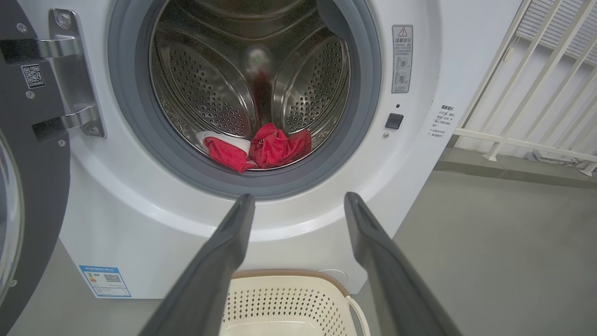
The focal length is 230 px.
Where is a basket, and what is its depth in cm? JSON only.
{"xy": [282, 302], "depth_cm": 49.0}
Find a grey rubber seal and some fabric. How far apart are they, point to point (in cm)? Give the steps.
Grey rubber seal: at (282, 182), depth ≈ 37.2 cm
Fabric: at (276, 150), depth ≈ 40.9 cm
Offset in the image plane ≈ 5.7 cm
Depth offset = 40.9 - 37.2 = 3.7 cm
Straight-line distance = sqrt(offset in the image plane^2 + depth offset^2) = sqrt(5.7^2 + 3.7^2) = 6.8 cm
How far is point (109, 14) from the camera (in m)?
0.219
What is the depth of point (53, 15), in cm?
20.5
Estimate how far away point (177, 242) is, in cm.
38.5
